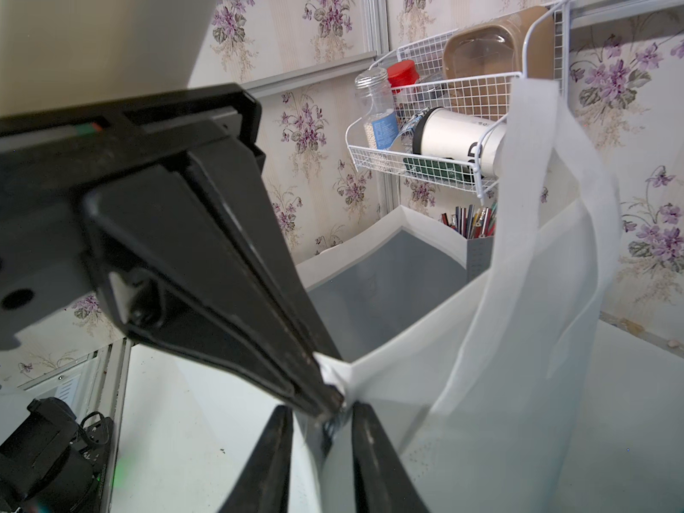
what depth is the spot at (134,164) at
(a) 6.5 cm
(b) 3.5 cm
(a) 6.5 cm
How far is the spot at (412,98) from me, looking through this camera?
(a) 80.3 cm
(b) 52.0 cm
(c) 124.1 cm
(b) 52.0 cm
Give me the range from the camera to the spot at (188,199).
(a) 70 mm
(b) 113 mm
(a) 70 mm
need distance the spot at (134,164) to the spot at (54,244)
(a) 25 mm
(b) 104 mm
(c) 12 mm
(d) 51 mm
(a) 25 mm
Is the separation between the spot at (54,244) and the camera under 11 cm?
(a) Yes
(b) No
(a) Yes
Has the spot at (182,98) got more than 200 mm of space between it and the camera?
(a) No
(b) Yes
(a) No
